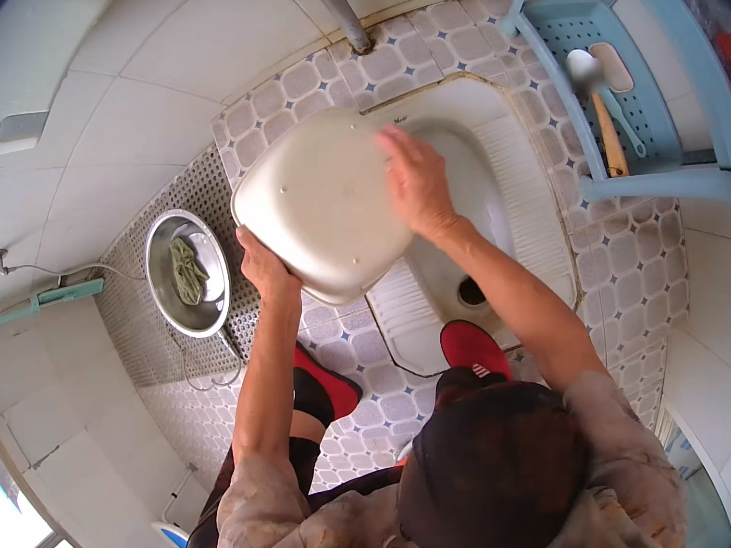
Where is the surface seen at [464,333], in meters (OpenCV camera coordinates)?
(0.174, 0.104, 0.492)

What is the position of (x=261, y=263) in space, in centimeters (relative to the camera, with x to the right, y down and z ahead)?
(-13.9, -1.4, 38.0)

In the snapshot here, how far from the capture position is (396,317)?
20.77 inches

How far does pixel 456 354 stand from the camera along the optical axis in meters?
0.48

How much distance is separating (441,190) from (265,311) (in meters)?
0.27

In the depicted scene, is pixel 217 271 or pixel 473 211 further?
pixel 217 271

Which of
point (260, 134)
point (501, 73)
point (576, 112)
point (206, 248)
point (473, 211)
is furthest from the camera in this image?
point (206, 248)

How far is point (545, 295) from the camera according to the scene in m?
0.30

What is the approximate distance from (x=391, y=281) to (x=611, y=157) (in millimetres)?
429

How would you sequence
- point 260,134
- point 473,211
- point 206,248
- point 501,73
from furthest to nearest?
point 206,248 → point 473,211 → point 260,134 → point 501,73

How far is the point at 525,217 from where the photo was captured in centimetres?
43.7

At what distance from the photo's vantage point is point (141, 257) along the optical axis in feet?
2.56

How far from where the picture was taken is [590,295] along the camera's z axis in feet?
1.39

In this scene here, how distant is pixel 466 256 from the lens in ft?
1.13

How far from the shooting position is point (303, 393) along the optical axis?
0.51 metres

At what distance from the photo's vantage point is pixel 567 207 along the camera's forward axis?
404 mm

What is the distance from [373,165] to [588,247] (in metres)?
0.39

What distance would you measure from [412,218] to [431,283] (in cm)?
23.3

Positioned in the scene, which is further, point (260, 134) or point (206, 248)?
point (206, 248)

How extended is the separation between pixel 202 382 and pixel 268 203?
786mm

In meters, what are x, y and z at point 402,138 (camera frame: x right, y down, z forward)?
(0.049, -0.177, 0.358)

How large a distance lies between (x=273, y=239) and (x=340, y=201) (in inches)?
4.09

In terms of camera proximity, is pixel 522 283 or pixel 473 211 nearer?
pixel 522 283
